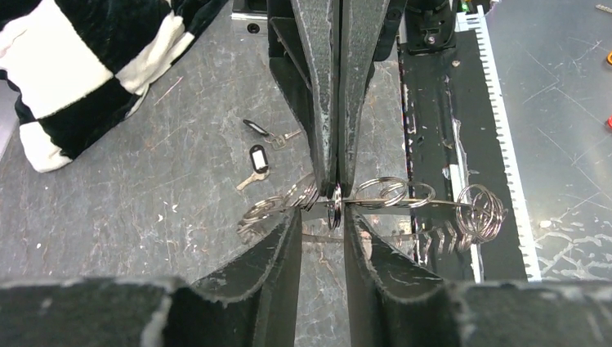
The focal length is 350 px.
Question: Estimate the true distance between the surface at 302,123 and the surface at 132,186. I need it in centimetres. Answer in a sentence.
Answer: The straight-line distance between the surface at 302,123 and the surface at 132,186 is 48.1 cm.

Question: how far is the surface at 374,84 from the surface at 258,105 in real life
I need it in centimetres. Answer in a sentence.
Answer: Between the surface at 258,105 and the surface at 374,84, the distance is 18.1 cm.

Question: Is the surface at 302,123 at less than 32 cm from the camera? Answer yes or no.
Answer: Yes.

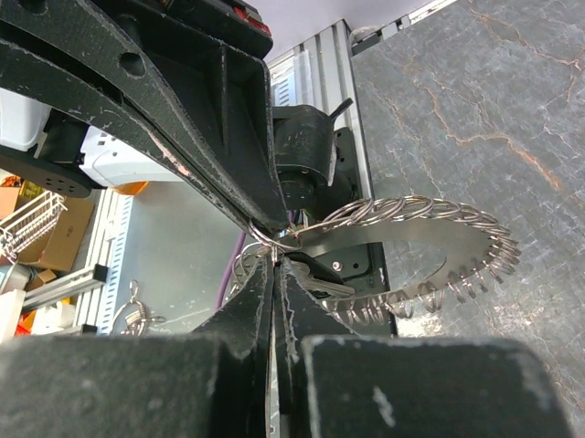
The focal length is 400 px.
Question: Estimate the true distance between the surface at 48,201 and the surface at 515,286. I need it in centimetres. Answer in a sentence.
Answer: The straight-line distance between the surface at 48,201 and the surface at 515,286 is 270.4 cm.

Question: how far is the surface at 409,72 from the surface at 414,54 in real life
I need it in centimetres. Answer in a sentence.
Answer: Between the surface at 414,54 and the surface at 409,72, the distance is 2.8 cm.

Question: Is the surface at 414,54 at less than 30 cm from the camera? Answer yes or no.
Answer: No.

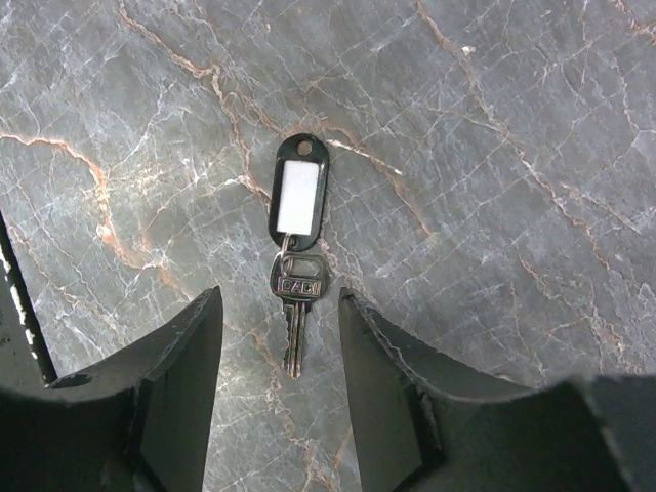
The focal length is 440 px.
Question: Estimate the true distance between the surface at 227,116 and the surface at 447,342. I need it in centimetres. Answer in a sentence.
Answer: The straight-line distance between the surface at 227,116 and the surface at 447,342 is 13.1 cm.

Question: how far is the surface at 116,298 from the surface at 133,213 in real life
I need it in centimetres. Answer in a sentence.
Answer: Between the surface at 133,213 and the surface at 116,298, the distance is 3.8 cm.

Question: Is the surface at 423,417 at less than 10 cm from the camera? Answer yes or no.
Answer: Yes.

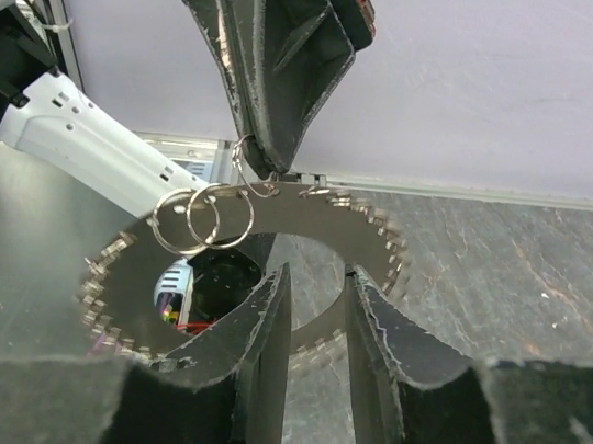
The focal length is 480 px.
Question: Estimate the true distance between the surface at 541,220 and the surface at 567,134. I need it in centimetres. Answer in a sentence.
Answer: The straight-line distance between the surface at 541,220 and the surface at 567,134 is 15.4 cm.

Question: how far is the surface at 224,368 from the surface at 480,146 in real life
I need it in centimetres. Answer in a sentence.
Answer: Between the surface at 480,146 and the surface at 224,368, the distance is 78.4 cm.

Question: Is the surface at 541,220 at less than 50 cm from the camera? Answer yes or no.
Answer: No.

